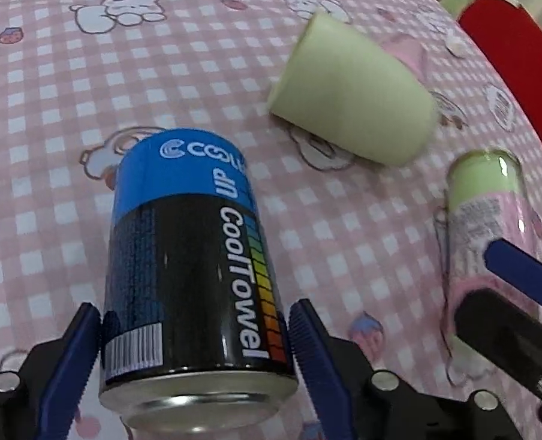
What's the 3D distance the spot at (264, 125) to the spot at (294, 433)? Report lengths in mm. They're about 193 millimeters apart.
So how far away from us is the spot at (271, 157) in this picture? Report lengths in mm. Looks like 239 millimeters.
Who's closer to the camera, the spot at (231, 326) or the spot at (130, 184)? The spot at (231, 326) is closer.
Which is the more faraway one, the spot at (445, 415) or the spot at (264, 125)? The spot at (264, 125) is more distant.
